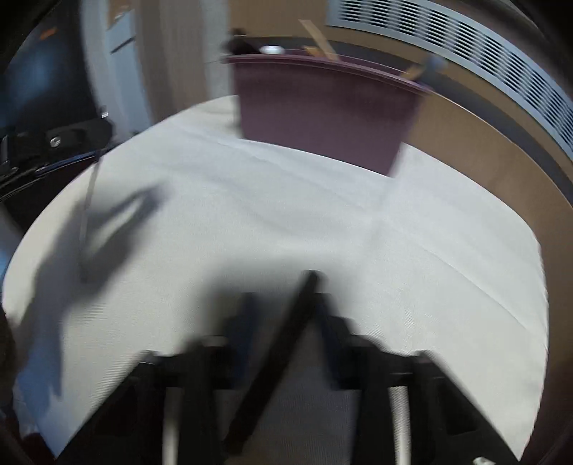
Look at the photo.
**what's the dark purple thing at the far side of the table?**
An open bin or box

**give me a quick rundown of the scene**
A gripper's dark fingers are over a white table, with a thin dark stick-like object between them. A container with some items poking out of the top sits at the back, and another dark mechanical part casts a shadow on the left.

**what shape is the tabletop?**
It has a rounded, curved edge.

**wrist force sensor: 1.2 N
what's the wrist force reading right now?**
The wrist force sensor reads 1.2 N.

**closer one? the long dark utensil at x=287, y=340 / the table at x=251, y=200
Reply in plain English.**
Going with the long dark utensil.

